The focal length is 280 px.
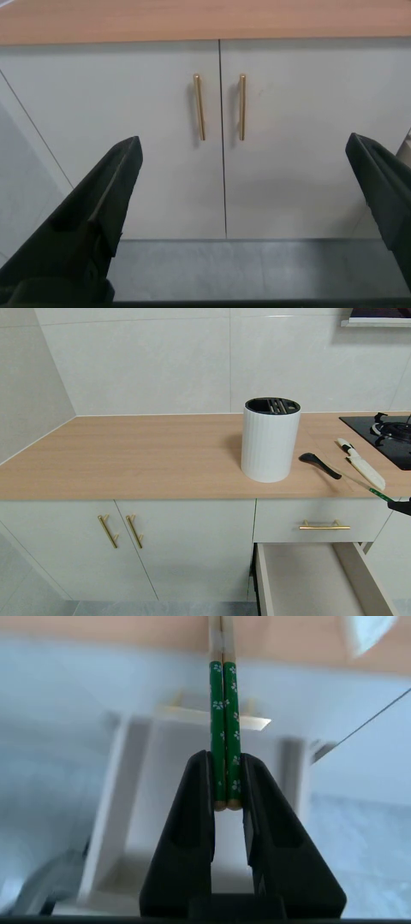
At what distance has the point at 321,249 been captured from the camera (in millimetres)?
959

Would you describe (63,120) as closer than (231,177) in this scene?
Yes

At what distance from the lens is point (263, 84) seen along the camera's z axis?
0.508 m

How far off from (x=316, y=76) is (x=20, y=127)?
596 millimetres

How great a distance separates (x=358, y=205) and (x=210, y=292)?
535 millimetres

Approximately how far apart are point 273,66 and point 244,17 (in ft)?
0.310

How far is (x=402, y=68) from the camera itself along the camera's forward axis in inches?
18.52

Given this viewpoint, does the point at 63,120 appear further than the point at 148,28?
Yes

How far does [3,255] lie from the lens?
1.791 feet

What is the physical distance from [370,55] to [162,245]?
877 mm

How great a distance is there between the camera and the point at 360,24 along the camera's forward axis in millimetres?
431

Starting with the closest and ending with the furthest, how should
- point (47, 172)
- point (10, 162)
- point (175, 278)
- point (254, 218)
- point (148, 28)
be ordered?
point (148, 28) < point (10, 162) < point (47, 172) < point (254, 218) < point (175, 278)

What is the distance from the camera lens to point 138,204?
0.780m

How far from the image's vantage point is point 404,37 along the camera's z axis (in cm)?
42.9

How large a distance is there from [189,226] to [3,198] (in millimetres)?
481

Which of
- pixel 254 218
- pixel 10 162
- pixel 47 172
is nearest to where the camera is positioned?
pixel 10 162

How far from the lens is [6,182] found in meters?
0.566

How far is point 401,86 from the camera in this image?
1.628 ft

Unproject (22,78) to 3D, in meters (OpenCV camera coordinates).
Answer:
(-0.326, -0.135, 0.517)

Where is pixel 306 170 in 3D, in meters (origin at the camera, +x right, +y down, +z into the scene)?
(0.249, 0.042, 0.669)

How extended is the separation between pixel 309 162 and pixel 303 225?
29.1 cm

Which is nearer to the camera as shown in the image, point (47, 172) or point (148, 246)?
point (47, 172)

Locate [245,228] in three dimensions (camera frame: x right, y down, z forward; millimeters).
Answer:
(126, 234, 867)
